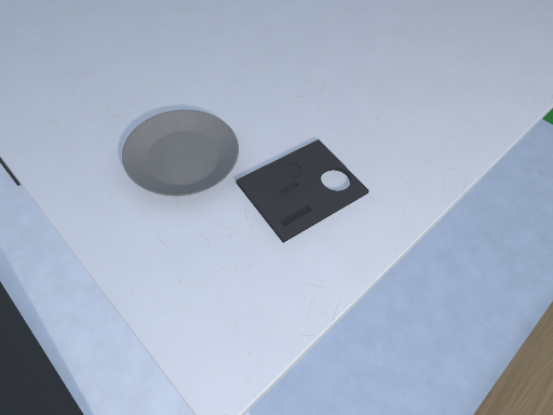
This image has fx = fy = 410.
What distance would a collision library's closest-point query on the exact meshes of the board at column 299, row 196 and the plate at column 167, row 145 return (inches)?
0.6 inches
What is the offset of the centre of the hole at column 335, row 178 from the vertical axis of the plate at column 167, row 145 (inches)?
9.5 inches
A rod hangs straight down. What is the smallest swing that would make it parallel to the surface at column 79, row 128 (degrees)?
90 degrees
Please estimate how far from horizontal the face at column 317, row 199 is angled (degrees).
0 degrees
